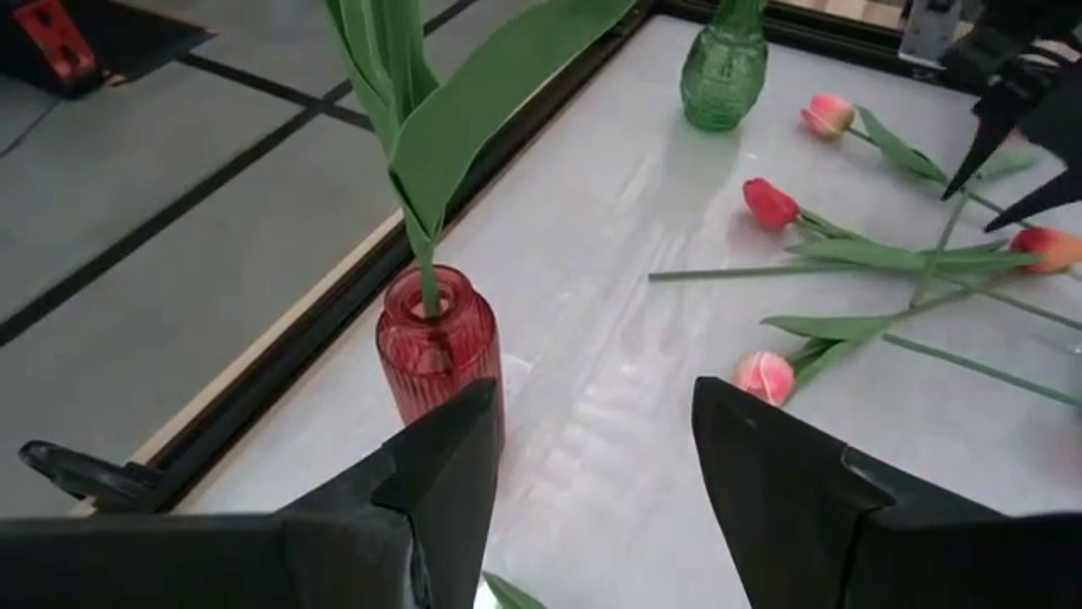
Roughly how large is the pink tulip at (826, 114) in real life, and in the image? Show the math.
Real span ≈ 4.3 cm
Endpoints: (811, 99), (844, 131)
Apparent span = sqrt((844 - 811)^2 + (131 - 99)^2) = 46 px
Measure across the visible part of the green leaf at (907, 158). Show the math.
Real span ≈ 7.9 cm
Endpoints: (863, 122), (934, 180)
Apparent span = sqrt((934 - 863)^2 + (180 - 122)^2) = 92 px
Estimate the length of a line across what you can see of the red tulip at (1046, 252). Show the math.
Real span ≈ 3.3 cm
Endpoints: (1046, 229), (1046, 273)
Apparent span = 273 - 229 = 44 px
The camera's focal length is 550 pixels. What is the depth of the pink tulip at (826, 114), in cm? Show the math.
Distance = focal length * real span / apparent span = 550 * 4.3 / 46 = 51.4 cm
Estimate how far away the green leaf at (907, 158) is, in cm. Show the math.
Distance = focal length * real span / apparent span = 550 * 7.9 / 92 = 47.2 cm
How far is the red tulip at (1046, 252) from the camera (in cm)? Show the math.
Distance = focal length * real span / apparent span = 550 * 3.3 / 44 = 41.2 cm
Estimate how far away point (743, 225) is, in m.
0.441
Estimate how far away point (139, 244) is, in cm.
157.3
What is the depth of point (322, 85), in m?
2.132
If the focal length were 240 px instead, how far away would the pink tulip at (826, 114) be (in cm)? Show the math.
Distance = focal length * real span / apparent span = 240 * 4.3 / 46 = 22.4 cm
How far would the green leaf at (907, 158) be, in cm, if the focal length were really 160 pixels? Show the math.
Distance = focal length * real span / apparent span = 160 * 7.9 / 92 = 13.7 cm
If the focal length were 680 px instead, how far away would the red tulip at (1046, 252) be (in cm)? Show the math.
Distance = focal length * real span / apparent span = 680 * 3.3 / 44 = 51.0 cm
